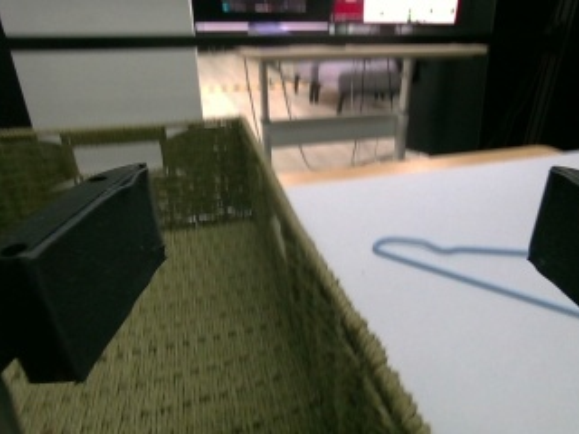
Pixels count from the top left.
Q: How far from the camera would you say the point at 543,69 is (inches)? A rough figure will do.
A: 55 in.
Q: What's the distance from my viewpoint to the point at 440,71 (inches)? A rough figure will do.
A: 79 in.
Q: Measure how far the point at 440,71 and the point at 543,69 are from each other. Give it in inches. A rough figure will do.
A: 26 in.
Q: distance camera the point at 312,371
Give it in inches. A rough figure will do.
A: 9 in.
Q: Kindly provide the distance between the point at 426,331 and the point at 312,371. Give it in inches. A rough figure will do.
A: 4 in.
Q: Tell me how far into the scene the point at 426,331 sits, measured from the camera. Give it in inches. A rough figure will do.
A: 11 in.
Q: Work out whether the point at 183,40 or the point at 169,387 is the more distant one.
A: The point at 183,40.
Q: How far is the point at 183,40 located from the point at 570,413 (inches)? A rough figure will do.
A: 53 in.
